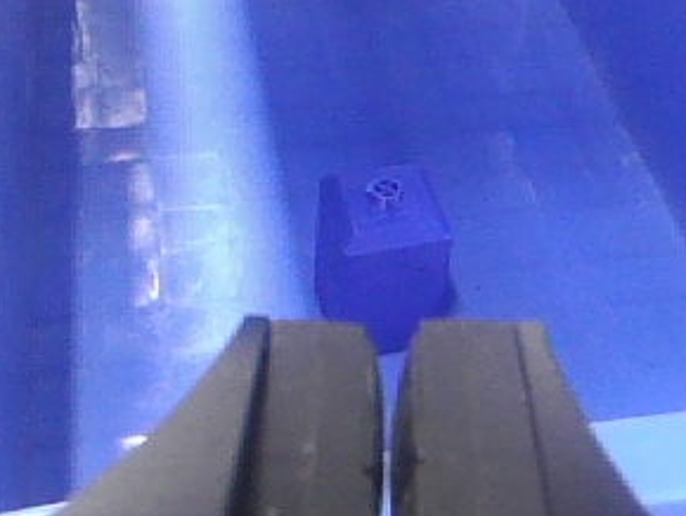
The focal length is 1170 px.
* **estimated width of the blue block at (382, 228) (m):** 0.057
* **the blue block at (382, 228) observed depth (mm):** 459
